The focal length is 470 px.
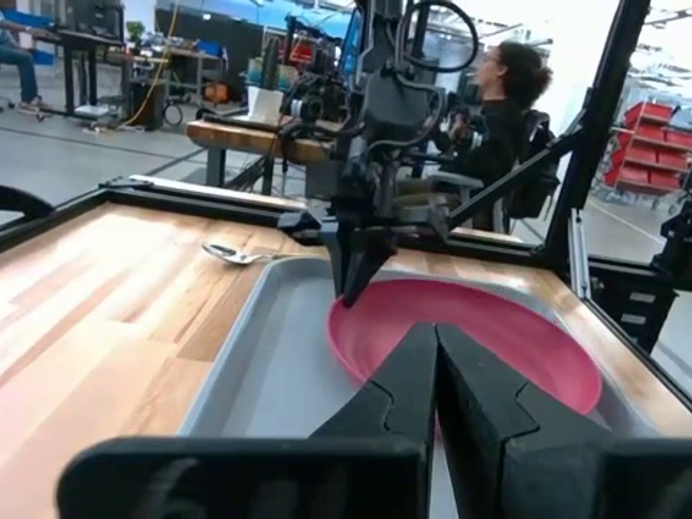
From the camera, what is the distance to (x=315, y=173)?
462 millimetres

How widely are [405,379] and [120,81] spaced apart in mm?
5714

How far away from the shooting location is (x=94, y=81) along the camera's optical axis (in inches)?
191.87

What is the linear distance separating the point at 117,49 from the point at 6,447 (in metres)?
5.34

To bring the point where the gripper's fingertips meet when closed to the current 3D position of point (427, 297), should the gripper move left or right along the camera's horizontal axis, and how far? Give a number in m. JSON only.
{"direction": "right", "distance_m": 0.075}

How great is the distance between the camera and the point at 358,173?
0.45 m

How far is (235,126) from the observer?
175.0 cm

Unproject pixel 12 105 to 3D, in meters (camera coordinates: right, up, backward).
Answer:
(-3.207, 1.486, -4.859)

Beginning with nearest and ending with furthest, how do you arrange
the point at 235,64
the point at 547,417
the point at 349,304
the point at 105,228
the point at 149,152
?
1. the point at 547,417
2. the point at 349,304
3. the point at 105,228
4. the point at 149,152
5. the point at 235,64

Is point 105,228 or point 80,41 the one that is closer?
point 105,228

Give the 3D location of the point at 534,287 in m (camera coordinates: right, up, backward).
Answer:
(0.284, -0.042, -0.677)

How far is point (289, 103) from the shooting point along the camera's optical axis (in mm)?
1716

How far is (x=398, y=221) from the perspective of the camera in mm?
461

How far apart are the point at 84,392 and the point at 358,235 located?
0.26 meters

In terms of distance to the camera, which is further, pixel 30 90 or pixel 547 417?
pixel 30 90

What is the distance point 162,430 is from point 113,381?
0.231 ft

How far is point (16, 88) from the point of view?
498.0 centimetres

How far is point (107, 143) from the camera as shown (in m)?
4.34

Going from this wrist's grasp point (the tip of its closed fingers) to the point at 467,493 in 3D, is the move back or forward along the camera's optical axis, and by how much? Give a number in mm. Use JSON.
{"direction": "back", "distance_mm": 33}

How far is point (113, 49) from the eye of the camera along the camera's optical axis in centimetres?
477.6

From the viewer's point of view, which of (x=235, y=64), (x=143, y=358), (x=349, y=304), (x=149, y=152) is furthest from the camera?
(x=235, y=64)

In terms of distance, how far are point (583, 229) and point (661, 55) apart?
205.87 inches

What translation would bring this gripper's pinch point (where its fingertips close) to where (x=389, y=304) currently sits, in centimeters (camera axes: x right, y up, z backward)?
(2.8, -3.1, -41.1)

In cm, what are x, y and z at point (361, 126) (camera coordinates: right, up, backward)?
(1.6, 12.8, -45.2)

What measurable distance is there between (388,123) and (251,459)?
42.6cm

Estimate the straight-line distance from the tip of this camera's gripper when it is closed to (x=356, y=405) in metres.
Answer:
0.05

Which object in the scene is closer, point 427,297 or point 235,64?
point 427,297
